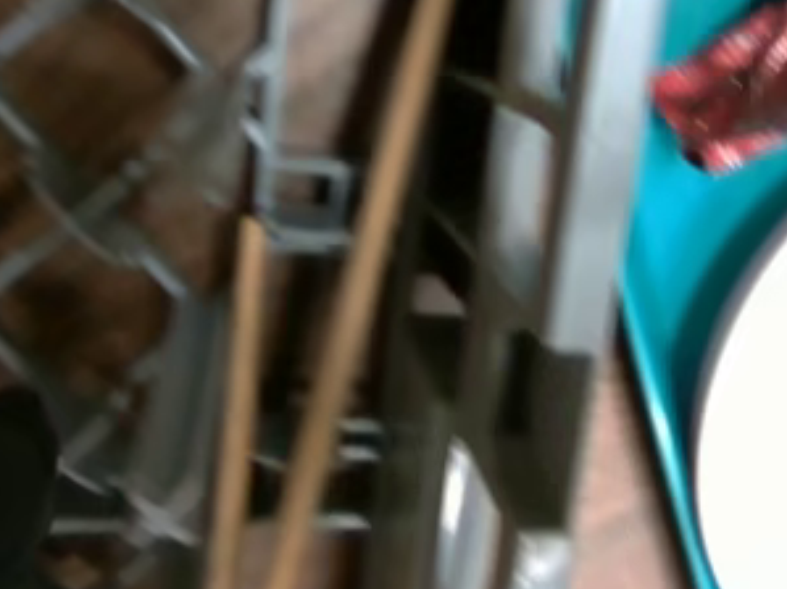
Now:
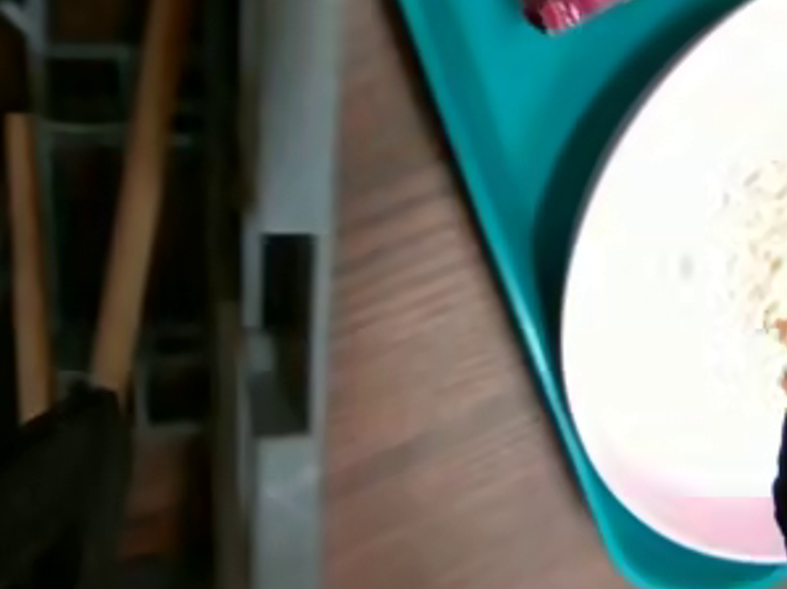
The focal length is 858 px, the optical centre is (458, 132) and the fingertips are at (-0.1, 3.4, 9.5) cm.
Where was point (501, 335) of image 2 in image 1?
[633, 452]
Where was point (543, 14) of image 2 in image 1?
[703, 154]
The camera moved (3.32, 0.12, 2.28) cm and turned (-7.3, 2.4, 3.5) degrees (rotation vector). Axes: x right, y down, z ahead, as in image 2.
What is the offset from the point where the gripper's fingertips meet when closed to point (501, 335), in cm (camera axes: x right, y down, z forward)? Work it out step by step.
Same point in image 1: (633, 452)
Lens distortion: small
With the camera's turn undone = (633, 452) rotated by (7.3, -2.4, -3.5) degrees = (605, 321)
Disparity in x = 605 - 501 = 104 px
Pixels from centre = 605 - 458 = 147 px
Depth = (focal length * move right - pixels from centre * move ahead) / disparity = (858 * 3.32 - 147 * 2.28) / 104 = (2848.56 - 335.16) / 104 = 2513.4 / 104 = 24.2 cm
Right of the camera = (x - centre x) * depth / focal length = (501 - 458) * 24.2 / 858 = 1.2 cm
Down from the camera = (y - centre y) * depth / focal length = (335 - 132) * 24.2 / 858 = 5.7 cm
Offset = (right, down, depth) - fingertips = (1.2, 5.7, 24.2) - (-0.1, 3.4, 9.5) = (1.3, 2.3, 14.7) cm
Would closing now pinch that exact spot? no
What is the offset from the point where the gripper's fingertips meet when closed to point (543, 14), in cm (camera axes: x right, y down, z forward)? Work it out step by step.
Same point in image 1: (703, 154)
Lens distortion: small
With the camera's turn undone = (703, 154) rotated by (7.3, -2.4, -3.5) degrees = (663, 31)
Disparity in x = 663 - 543 = 120 px
Pixels from centre = 663 - 458 = 205 px
Depth = (focal length * move right - pixels from centre * move ahead) / disparity = (858 * 3.32 - 205 * 2.28) / 120 = (2848.56 - 467.4) / 120 = 2381.16 / 120 = 19.8 cm
Right of the camera = (x - centre x) * depth / focal length = (543 - 458) * 19.8 / 858 = 2.0 cm
Down from the camera = (y - centre y) * depth / focal length = (14 - 132) * 19.8 / 858 = -2.7 cm
Offset = (right, down, depth) - fingertips = (2.0, -2.7, 19.8) - (-0.1, 3.4, 9.5) = (2.1, -6.1, 10.3) cm
Would closing now pinch that exact spot? no
